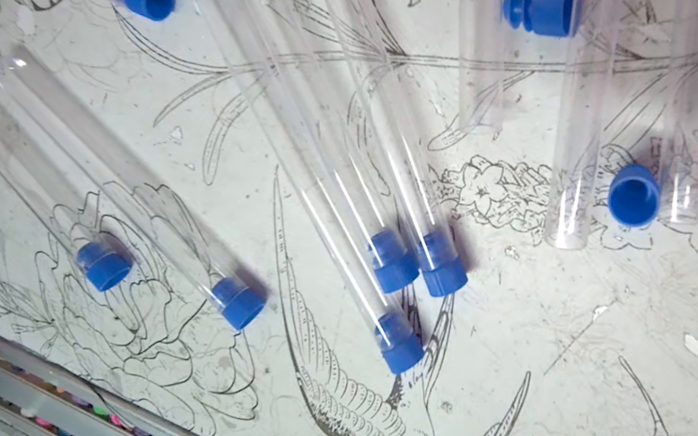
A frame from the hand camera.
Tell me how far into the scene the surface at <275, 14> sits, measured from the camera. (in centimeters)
About 21 cm from the camera.
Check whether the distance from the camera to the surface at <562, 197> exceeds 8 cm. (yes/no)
yes
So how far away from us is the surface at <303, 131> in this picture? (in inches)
I'd estimate 9 in.
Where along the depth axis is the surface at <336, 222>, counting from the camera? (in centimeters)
The surface at <336, 222> sits about 23 cm away.
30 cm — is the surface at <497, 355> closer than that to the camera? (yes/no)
yes
